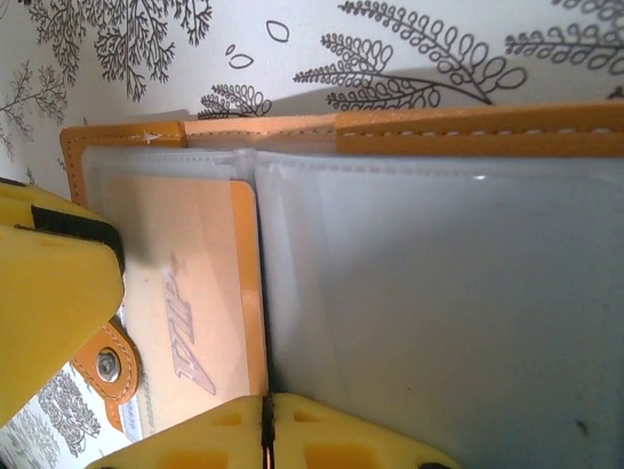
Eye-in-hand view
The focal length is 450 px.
- shift to point the jaws at the thin rectangular orange card @ (193,308): 1.7 centimeters left; 1.4 centimeters up
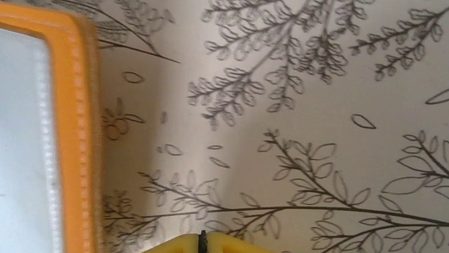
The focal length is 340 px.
- shift to point the jaws at the card holder @ (11,170): 5.1 centimeters left; 2.2 centimeters up
